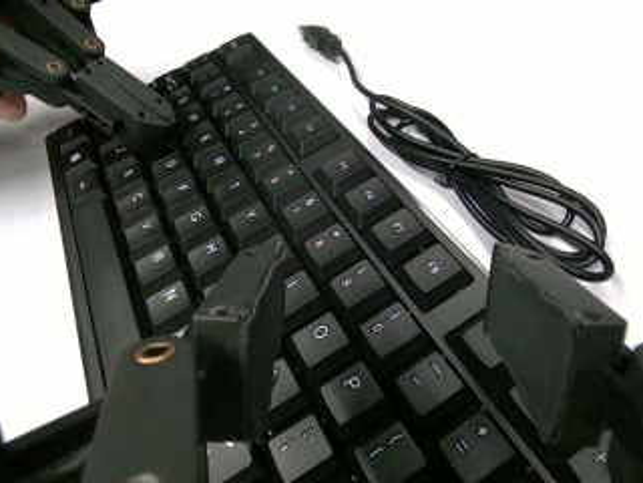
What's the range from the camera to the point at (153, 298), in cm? around 15.6 cm
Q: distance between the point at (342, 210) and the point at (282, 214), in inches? around 0.9 in
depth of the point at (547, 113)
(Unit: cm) around 19.3 cm
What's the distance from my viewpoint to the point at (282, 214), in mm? around 165 mm
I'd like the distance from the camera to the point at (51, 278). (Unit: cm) around 19.9 cm
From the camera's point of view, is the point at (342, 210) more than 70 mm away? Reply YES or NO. YES
